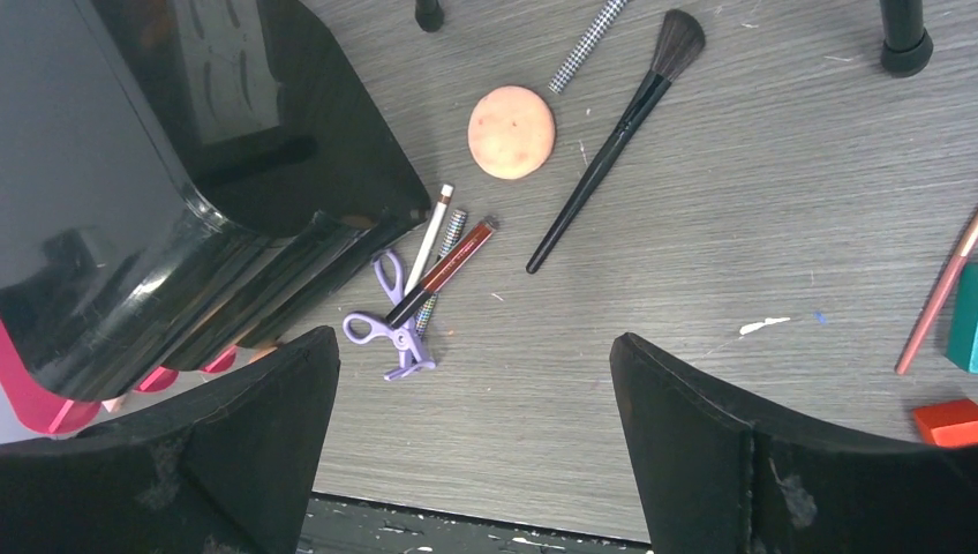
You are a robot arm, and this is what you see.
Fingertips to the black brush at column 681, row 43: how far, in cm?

22.6

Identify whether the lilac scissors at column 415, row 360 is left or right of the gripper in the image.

left

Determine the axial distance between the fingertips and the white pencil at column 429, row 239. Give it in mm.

177

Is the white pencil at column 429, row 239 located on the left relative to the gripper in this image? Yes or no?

yes

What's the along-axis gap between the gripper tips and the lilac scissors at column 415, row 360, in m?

0.115

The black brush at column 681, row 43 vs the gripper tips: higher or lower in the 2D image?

higher

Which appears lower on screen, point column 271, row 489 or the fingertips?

point column 271, row 489

